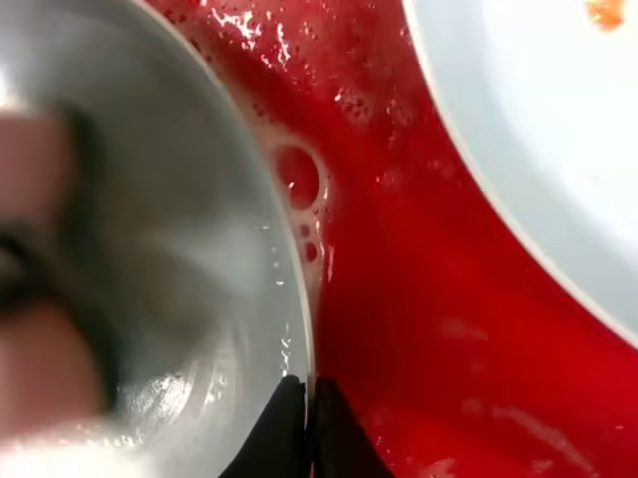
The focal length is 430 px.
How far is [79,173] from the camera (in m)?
0.116

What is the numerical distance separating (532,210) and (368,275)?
37 mm

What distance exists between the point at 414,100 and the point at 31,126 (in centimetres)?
9.8

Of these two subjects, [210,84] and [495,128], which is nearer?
[495,128]

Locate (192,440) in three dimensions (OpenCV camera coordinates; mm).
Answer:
(-34, 54, 115)

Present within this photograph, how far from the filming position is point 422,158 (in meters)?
0.093

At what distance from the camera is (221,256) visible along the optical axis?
109mm

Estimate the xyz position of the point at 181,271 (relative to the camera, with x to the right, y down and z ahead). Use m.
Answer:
(-0.036, 0.009, 0.113)

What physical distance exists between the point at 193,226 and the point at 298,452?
0.064 metres

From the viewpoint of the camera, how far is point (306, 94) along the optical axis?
10.0 cm

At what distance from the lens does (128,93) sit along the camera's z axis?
0.373 ft

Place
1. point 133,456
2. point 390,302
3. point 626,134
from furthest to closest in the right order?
point 133,456
point 390,302
point 626,134

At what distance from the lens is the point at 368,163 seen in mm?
97

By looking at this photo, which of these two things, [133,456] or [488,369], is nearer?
[488,369]

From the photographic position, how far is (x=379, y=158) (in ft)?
0.316

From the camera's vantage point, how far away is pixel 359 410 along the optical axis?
0.104 m

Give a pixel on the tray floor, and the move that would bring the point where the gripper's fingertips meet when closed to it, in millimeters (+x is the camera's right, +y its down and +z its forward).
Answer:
(419,267), offset (25, -28, 1)

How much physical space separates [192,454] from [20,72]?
12.1 centimetres
